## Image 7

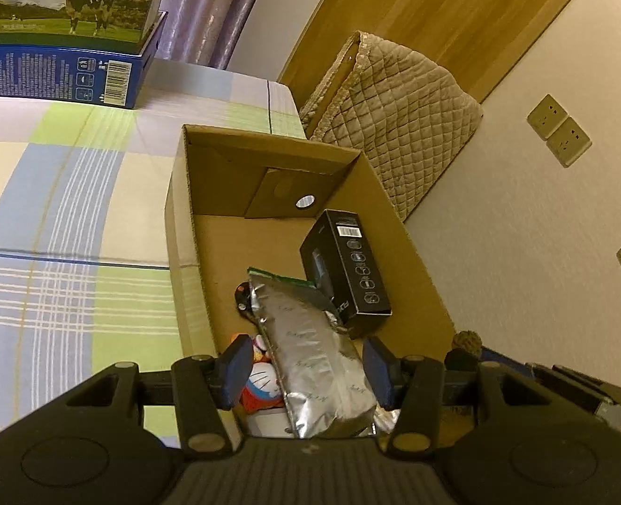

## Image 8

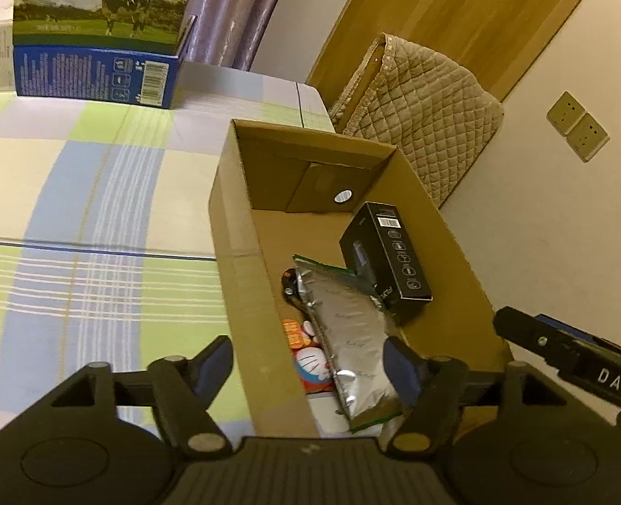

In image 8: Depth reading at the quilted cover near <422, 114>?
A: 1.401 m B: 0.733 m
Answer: B
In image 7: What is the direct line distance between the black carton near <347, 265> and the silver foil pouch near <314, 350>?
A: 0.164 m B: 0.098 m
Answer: B
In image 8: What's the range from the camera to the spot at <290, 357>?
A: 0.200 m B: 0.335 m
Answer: A
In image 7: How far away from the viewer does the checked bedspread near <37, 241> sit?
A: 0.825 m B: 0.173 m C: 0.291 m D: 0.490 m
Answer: C
